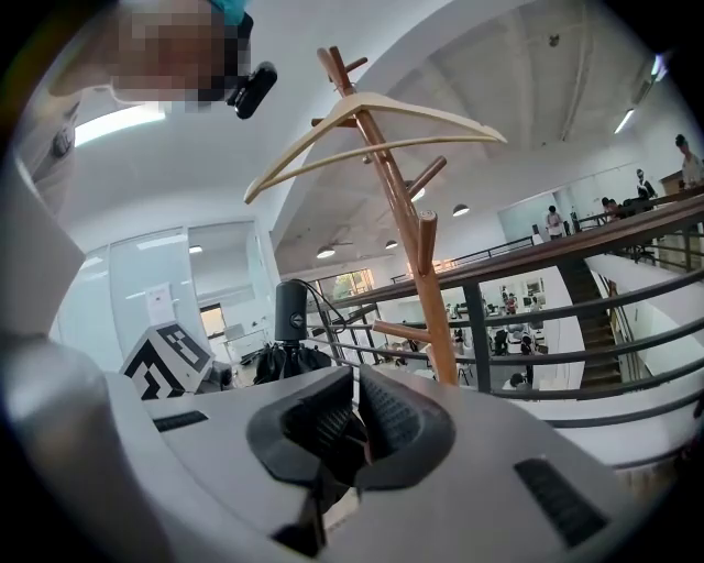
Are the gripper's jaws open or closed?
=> Nearly closed
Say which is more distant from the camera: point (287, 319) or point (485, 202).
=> Comparing how far point (287, 319) and point (485, 202) are from the camera, the farther is point (485, 202).
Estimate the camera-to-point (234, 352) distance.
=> The distance between the lens and point (234, 352) is 313.2 cm.
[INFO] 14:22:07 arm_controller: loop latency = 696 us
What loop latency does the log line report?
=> The log reports a loop latency of 696 us.
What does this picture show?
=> A fisheye view over a gripper shows a wooden hanger on a coat rack beside a railing, with people working in a bright, two-level indoor space behind it.
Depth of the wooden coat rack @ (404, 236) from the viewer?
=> The z-distance from the camera to the wooden coat rack @ (404, 236) is 23.5 cm.
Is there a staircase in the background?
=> Yes, there is
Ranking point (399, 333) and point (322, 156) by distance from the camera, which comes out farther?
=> Of point (399, 333) and point (322, 156), the camera is farther from point (322, 156).
